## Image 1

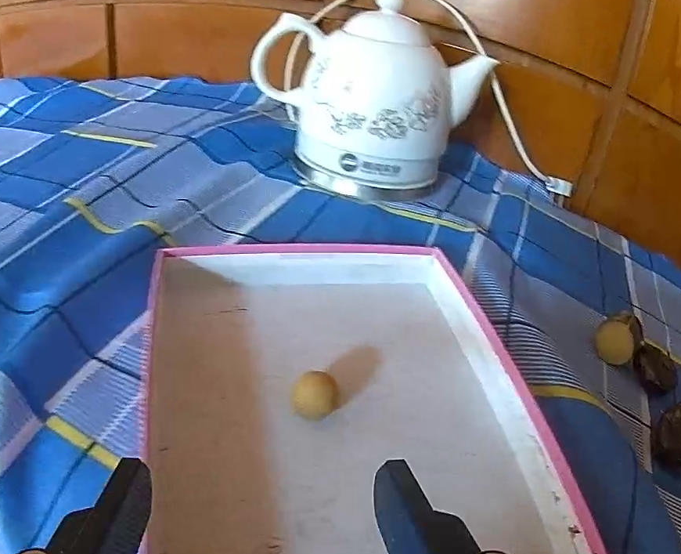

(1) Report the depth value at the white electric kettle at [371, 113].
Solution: It's 40.8 cm away.
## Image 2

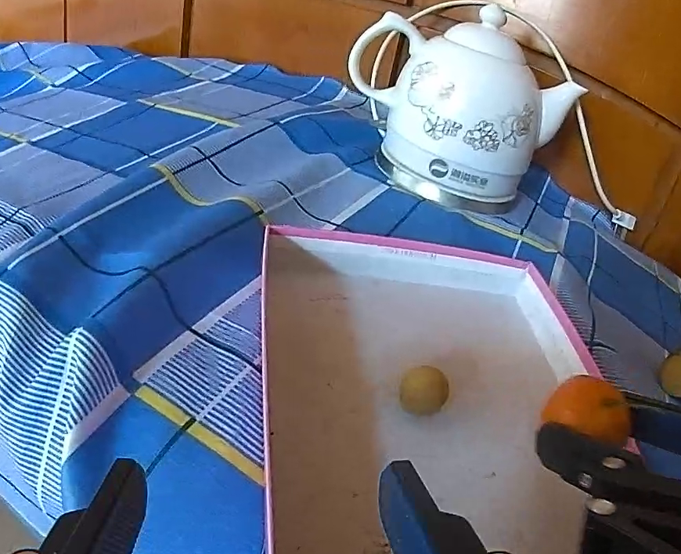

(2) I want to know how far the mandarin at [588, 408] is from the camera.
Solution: Roughly 16.9 cm from the viewpoint.
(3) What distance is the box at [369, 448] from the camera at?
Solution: About 20.7 cm.
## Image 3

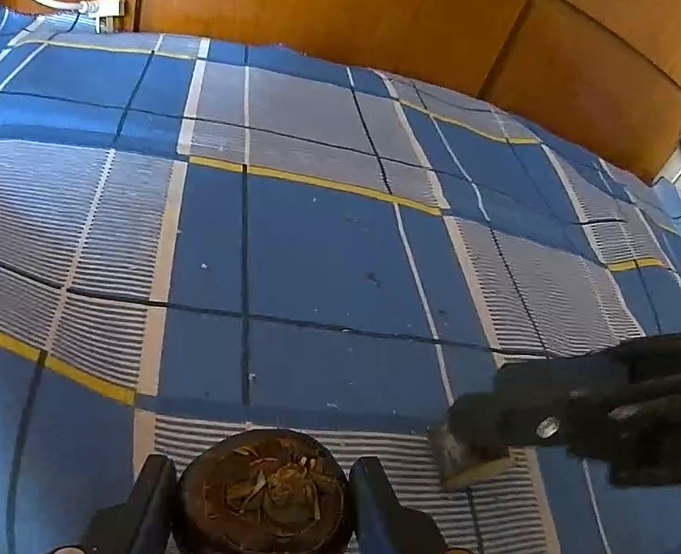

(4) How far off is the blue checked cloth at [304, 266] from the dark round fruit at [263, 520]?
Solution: Best guess: 15.6 cm.
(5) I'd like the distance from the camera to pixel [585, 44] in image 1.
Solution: About 47.2 cm from the camera.
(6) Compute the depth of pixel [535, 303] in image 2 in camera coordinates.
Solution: About 31.2 cm from the camera.
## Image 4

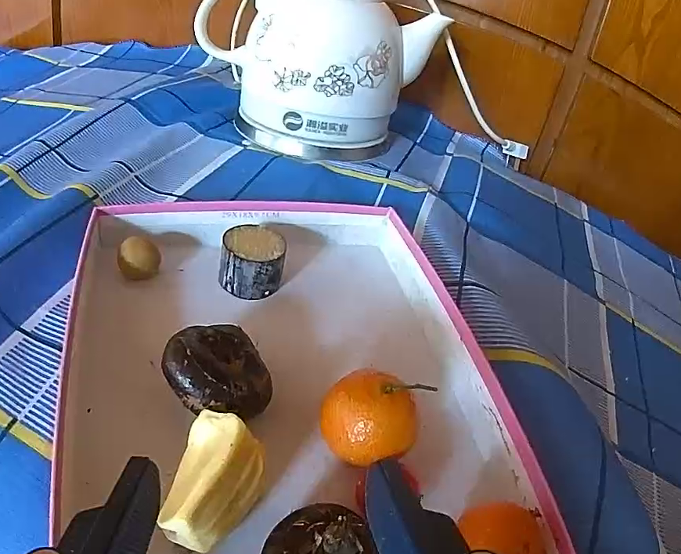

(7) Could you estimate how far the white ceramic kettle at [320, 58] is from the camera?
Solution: Estimated at 37.0 cm.
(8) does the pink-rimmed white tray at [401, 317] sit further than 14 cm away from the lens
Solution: yes
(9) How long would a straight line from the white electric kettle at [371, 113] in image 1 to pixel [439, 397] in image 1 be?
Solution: 25.8 cm or so.
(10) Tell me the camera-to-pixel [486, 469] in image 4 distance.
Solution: It's 20.5 cm away.
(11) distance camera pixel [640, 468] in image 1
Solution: 21.4 cm, roughly.
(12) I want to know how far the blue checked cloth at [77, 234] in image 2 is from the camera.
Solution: Roughly 27.5 cm.
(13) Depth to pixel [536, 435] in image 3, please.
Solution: About 13.6 cm from the camera.
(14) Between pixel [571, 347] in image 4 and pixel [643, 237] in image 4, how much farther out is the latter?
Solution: Around 21.0 cm deeper.
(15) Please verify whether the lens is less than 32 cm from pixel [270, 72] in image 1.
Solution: no
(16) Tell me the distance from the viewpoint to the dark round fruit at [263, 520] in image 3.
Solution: It's roughly 9.1 cm from the lens.
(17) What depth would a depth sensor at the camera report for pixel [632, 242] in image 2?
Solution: It's 55.7 cm away.
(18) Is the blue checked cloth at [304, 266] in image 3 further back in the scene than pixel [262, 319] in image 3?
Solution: yes
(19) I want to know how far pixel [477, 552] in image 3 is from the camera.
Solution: Roughly 16.2 cm.
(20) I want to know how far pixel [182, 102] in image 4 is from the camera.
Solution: The depth is 45.3 cm.
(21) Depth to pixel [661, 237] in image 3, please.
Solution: Roughly 49.4 cm from the viewpoint.
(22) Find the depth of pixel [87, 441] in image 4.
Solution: About 16.9 cm.
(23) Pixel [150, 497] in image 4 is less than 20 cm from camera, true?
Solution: yes
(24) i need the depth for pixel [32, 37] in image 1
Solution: It's 74.3 cm away.
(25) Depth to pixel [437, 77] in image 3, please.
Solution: Roughly 50.9 cm from the viewpoint.
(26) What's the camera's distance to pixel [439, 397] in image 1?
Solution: Looks like 26.0 cm.
